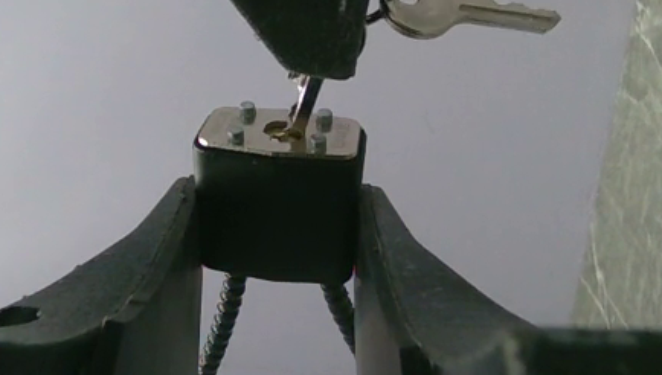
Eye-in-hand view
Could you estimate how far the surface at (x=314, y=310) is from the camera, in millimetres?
That's 819 millimetres.
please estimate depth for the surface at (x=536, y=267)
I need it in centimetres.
The surface at (x=536, y=267) sits about 82.6 centimetres away.
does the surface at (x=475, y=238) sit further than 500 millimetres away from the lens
Yes
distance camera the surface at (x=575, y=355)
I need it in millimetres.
Somewhere near 36 millimetres.
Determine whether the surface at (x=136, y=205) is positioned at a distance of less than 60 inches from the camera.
Yes
